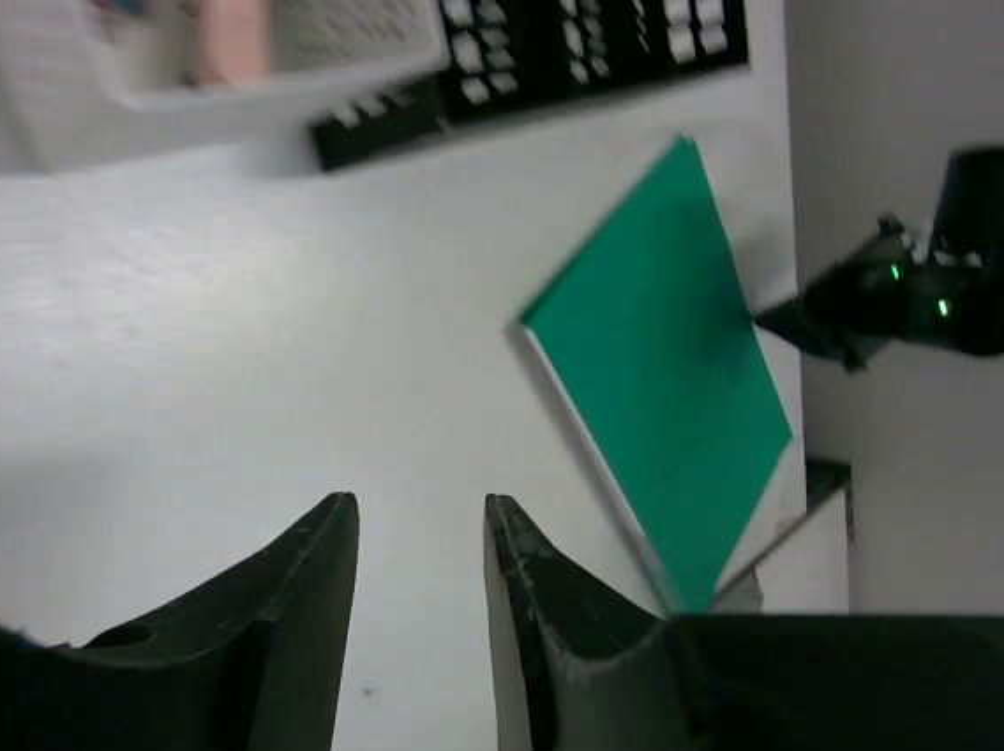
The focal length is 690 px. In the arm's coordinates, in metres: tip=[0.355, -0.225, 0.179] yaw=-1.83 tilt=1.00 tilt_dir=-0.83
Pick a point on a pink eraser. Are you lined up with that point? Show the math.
Pink eraser: pixel (240, 34)
Where the gripper would land if lowered vertically: (150, 441)
Gap right in the image ≈ 0.024 m
Gap up in the image ≈ 0.154 m
Image right, in the arm's axes = (cos(yaw), sin(yaw)) = (cos(-1.83), sin(-1.83)) = (-0.256, -0.967)
Image up, in the arm's axes = (-sin(yaw), cos(yaw)) = (0.967, -0.256)
Move = gap right · image right + gap up · image up = 0.024 · (-0.256, -0.967) + 0.154 · (0.967, -0.256) = (0.143, -0.063) m
Goal = tip + move = (0.355, -0.225) + (0.143, -0.063) = (0.498, -0.288) m
Distance to move = √(0.143² + (-0.063)²) = 0.156 m
Lined up (within 0.02 m)? 0.156 ≥ 0.02, so no
